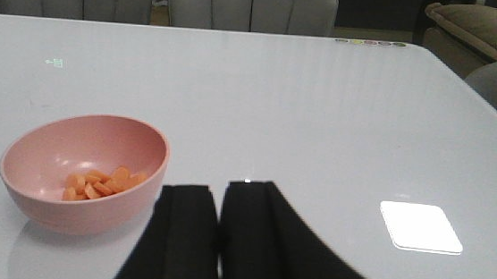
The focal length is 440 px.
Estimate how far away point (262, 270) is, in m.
0.079
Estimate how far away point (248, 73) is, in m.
0.702
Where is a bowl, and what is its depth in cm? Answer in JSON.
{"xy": [61, 148], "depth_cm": 41.1}
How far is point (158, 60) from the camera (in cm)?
74.2
